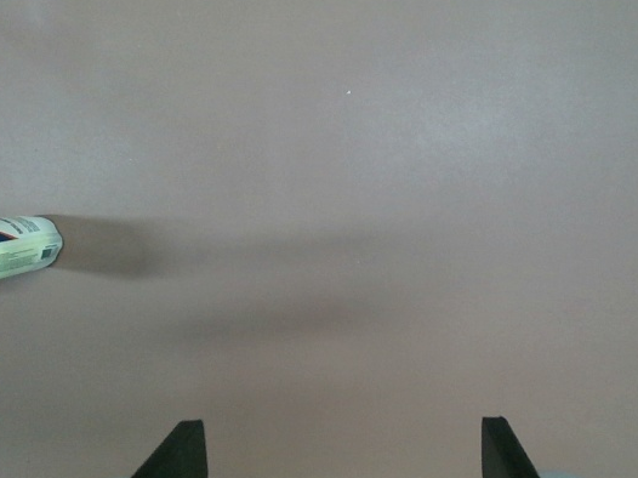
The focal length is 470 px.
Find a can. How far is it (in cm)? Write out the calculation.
Position in the image: (21, 244)
Opposite edges: (23, 217), (23, 272)
Size in the image = 272 - 217 = 55 px
Physical size: about 7.0 cm
Depth = focal length * physical size / size in the image = 470 * 7.0 / 55 = 59.8 cm
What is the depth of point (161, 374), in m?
0.666
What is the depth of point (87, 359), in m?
0.666
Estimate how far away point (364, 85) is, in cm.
59.3
